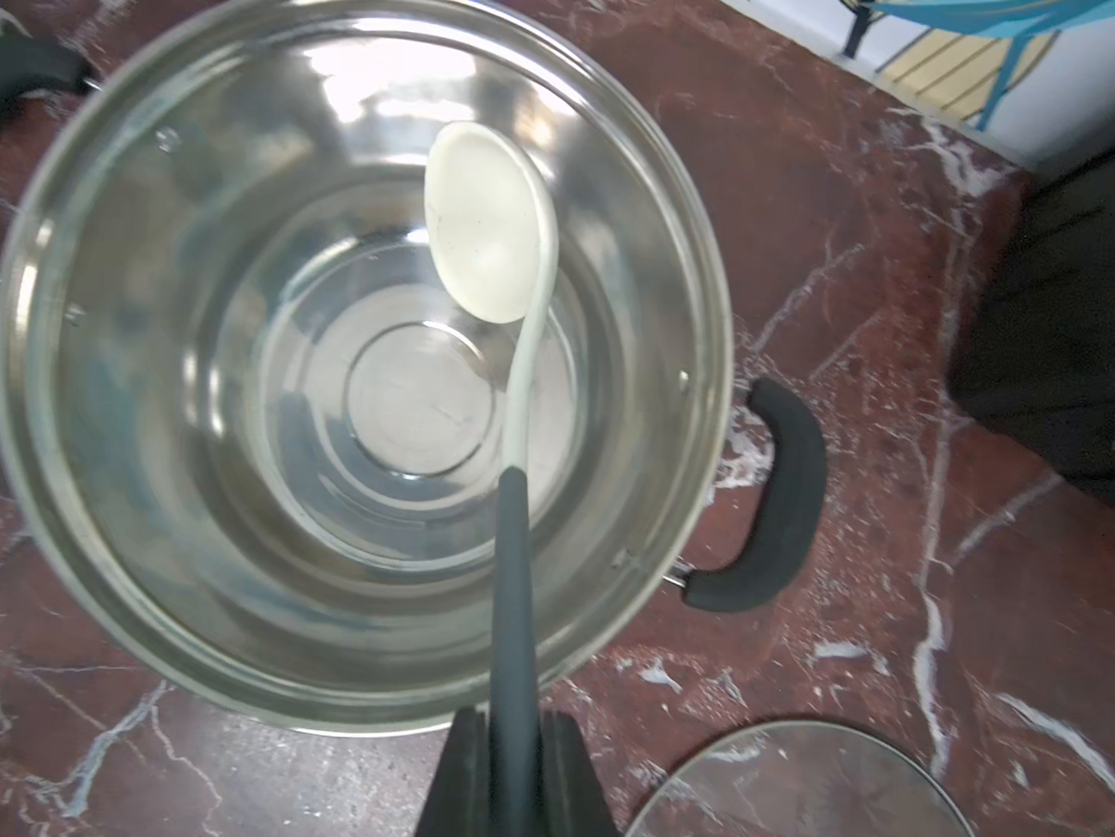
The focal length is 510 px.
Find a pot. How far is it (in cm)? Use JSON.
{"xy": [250, 384], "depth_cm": 28.4}
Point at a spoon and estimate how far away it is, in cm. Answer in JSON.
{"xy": [487, 197], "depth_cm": 20.9}
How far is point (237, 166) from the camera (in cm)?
23.4
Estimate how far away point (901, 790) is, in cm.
30.4
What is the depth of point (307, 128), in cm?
24.0
